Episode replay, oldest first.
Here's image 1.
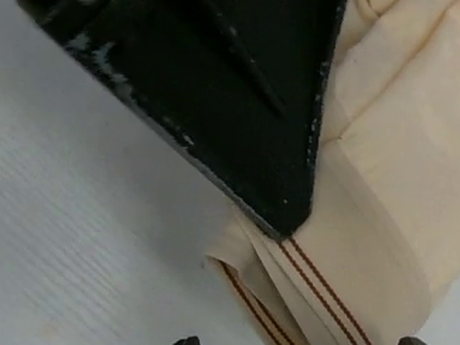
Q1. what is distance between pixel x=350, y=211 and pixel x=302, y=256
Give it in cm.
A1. 1.9 cm

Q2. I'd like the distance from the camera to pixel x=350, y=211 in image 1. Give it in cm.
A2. 15.4 cm

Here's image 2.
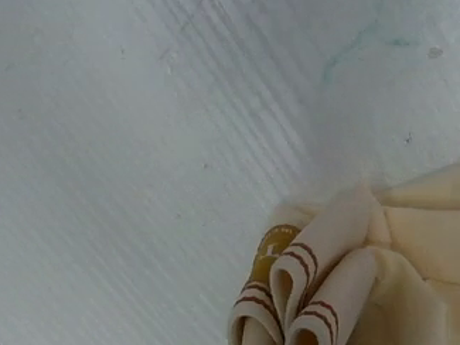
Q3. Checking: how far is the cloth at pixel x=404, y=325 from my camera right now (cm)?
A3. 12.2 cm

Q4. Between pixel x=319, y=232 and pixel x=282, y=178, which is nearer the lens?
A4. pixel x=319, y=232

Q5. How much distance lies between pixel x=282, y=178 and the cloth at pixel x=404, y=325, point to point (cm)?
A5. 4.8 cm

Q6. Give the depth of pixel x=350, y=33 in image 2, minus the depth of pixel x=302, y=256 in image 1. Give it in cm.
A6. -2.5 cm

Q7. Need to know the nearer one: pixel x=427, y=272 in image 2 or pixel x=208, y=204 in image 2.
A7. pixel x=427, y=272 in image 2

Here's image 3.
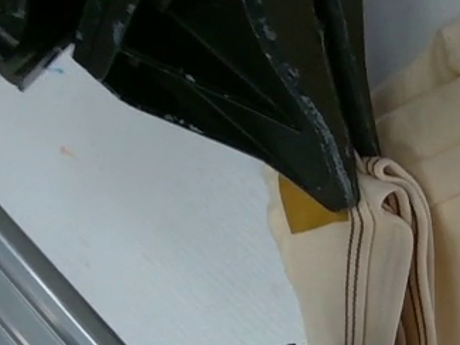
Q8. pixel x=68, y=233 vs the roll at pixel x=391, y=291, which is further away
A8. pixel x=68, y=233

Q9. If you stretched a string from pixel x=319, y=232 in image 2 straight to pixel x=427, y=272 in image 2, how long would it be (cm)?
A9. 3.1 cm

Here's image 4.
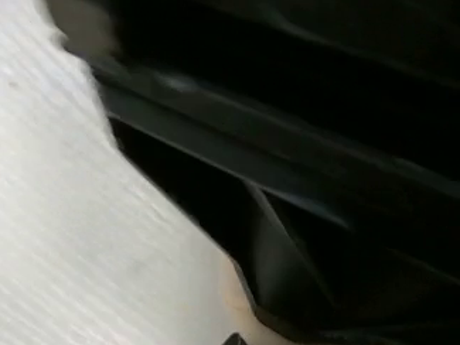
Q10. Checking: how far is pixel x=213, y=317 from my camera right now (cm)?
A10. 16.6 cm

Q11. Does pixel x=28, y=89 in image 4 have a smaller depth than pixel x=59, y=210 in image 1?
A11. yep

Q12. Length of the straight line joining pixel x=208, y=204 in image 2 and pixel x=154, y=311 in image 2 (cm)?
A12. 4.3 cm

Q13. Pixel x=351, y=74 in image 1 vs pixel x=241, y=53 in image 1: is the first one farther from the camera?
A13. yep

